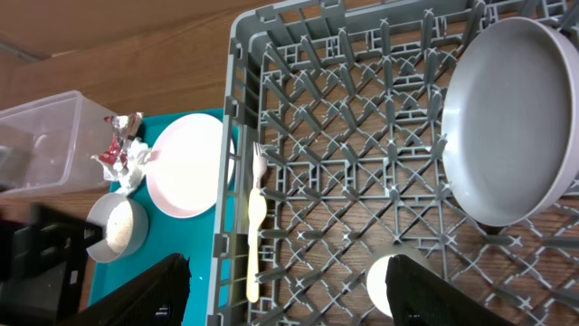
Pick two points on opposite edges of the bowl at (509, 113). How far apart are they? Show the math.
Actual span ~ 17.2 cm
Edges: (510, 18), (510, 224)
Span in pixels = 224 - 18 = 206 px
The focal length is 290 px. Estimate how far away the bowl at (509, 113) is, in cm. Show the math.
Distance from the camera = focal length * actual span / span in pixels = 290 * 17.2 / 206 = 24.2 cm
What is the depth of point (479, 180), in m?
0.306
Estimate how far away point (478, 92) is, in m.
0.312
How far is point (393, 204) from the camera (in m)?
0.389
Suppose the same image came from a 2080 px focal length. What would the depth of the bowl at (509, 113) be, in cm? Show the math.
Distance from the camera = focal length * actual span / span in pixels = 2080 * 17.2 / 206 = 173.7 cm
